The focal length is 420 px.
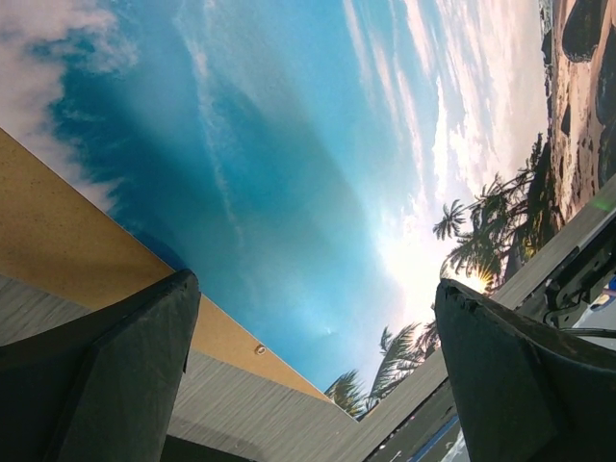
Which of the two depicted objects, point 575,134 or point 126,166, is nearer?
point 126,166

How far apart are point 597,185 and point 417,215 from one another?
0.588 feet

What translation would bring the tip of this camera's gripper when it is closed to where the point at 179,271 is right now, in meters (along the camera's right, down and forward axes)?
(-0.046, -0.005, -0.004)

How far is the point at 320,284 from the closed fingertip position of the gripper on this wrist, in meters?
0.041

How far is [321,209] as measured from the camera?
0.170 metres

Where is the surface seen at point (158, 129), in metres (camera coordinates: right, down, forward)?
(-0.044, -0.030, 0.125)

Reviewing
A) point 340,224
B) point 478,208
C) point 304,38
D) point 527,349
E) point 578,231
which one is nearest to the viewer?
point 527,349

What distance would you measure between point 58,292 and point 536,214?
263mm

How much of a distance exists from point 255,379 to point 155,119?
0.434ft

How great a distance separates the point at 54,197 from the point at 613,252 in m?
0.398

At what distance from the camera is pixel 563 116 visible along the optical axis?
0.229m

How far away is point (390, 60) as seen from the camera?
154mm

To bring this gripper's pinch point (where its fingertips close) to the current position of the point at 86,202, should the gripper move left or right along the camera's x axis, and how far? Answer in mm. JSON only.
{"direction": "left", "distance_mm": 67}

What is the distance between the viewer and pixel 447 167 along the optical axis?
198mm

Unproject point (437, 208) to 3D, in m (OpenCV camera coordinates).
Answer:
(0.066, -0.011, 0.208)

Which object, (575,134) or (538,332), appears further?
(575,134)

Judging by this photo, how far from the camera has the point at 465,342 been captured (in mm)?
113

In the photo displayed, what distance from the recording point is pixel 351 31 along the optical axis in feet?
0.464

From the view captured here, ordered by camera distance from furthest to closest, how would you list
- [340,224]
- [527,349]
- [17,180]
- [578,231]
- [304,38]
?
[578,231] > [340,224] > [304,38] > [17,180] > [527,349]

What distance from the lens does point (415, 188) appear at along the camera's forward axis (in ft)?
0.633

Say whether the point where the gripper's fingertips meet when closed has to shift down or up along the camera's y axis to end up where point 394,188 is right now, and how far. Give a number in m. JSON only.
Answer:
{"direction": "up", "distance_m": 0.038}

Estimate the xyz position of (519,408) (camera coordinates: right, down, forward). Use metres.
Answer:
(0.043, 0.036, 0.083)

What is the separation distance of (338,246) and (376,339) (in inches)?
3.07

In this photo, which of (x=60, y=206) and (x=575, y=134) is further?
(x=575, y=134)

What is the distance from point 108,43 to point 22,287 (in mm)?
77

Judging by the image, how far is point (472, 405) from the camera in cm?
10.8

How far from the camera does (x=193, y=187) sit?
0.454ft
